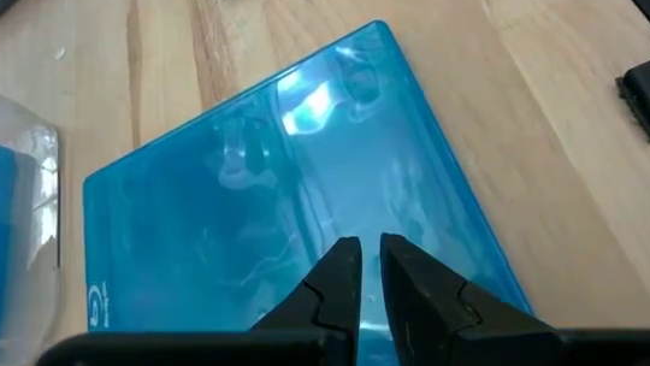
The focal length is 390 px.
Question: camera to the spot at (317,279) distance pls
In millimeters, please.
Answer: 77mm.

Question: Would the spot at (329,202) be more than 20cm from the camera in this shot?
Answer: Nope.

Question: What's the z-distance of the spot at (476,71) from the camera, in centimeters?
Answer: 15.2cm.

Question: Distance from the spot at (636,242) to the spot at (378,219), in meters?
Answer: 0.079m.

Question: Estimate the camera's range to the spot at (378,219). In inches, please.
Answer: 5.4in.

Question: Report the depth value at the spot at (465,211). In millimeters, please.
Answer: 129mm.

